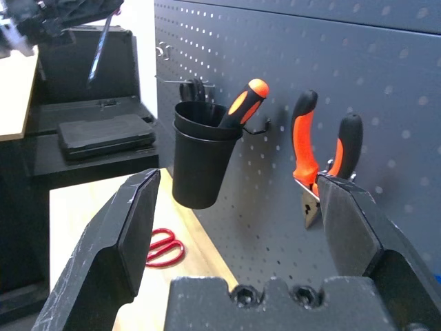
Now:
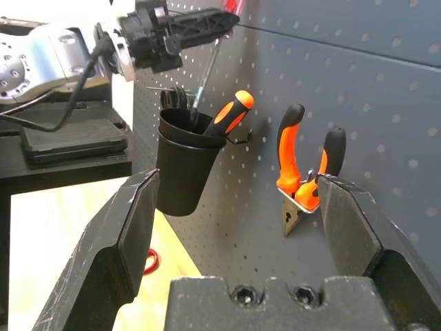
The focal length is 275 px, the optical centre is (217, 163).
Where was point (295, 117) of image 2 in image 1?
[308, 105]
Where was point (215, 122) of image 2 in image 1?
[229, 113]
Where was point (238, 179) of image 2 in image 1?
[258, 170]
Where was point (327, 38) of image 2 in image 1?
[344, 15]
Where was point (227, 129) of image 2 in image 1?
[241, 119]
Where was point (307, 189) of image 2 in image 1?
hidden
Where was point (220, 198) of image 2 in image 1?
[242, 190]
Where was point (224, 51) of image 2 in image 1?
[239, 38]
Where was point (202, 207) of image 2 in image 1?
[225, 199]
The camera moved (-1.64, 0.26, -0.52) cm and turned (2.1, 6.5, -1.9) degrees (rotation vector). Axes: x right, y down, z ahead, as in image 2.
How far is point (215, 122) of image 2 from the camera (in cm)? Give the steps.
Same point in image 1: (229, 113)
Lens distortion: small
Corrected for the turn = (229, 113) rotated by (-2.1, -6.5, 1.9) degrees = (199, 123)
Parallax in x = 199 - 215 = -16 px
Pixels from centre = 199 - 217 = -18 px
Depth = (focal length × move right - pixels from centre × move ahead) / parallax = (275 × (-1.64) - (-18) × (-0.52)) / (-16) = (-451 - 9.36) / (-16) = -460.36 / (-16) = 28.8 cm
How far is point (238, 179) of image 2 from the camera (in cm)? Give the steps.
Same point in image 1: (258, 170)
Lens distortion: small
Corrected for the turn = (258, 170) rotated by (-2.1, -6.5, 1.9) degrees = (226, 181)
Parallax in x = 226 - 238 = -12 px
Pixels from centre = 226 - 217 = 9 px
Depth = (focal length × move right - pixels from centre × move ahead) / parallax = (275 × (-1.64) - 9 × (-0.52)) / (-12) = (-451 - (-4.68)) / (-12) = -446.32 / (-12) = 37.2 cm
